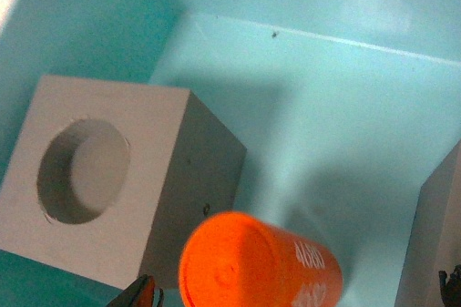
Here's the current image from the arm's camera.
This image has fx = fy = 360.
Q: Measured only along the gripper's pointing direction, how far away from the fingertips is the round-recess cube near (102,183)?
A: About 8 cm.
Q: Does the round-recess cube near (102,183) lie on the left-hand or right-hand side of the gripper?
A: Left.
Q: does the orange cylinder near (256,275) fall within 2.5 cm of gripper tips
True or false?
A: True.
